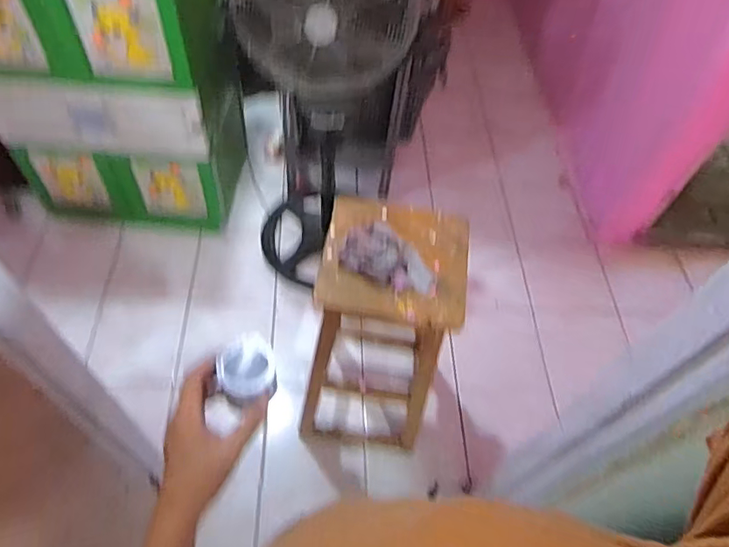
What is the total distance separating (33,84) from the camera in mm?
1551

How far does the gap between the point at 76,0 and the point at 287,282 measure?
115.2 centimetres

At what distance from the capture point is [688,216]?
205.5 centimetres

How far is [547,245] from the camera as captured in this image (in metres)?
2.340

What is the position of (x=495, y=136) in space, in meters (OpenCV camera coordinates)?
(0.650, -0.683, 2.699)

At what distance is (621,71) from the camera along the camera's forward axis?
2.142 m

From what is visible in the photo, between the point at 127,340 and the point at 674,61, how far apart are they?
2.205 meters

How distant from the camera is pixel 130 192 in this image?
1931 millimetres

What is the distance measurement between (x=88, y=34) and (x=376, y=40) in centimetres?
80.5

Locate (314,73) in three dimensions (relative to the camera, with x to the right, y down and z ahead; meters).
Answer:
(-0.130, -0.514, 1.344)

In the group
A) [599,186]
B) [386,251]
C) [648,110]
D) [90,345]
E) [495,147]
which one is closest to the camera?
[386,251]

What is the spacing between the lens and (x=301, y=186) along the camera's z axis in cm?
217.5

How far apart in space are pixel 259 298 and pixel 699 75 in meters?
1.732

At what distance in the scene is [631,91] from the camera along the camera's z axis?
212.3 cm

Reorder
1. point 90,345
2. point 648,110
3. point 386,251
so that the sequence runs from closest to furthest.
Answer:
point 386,251 < point 90,345 < point 648,110

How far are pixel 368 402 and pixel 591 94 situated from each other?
1.587m

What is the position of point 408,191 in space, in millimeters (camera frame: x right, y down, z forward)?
(185, -356, 2300)

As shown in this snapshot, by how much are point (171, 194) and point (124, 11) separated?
71.1 centimetres

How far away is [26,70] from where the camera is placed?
1.500m

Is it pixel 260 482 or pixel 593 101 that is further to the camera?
pixel 593 101

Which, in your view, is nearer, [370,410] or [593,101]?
[370,410]

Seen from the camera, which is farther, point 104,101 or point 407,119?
point 407,119

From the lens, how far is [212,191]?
6.337 feet
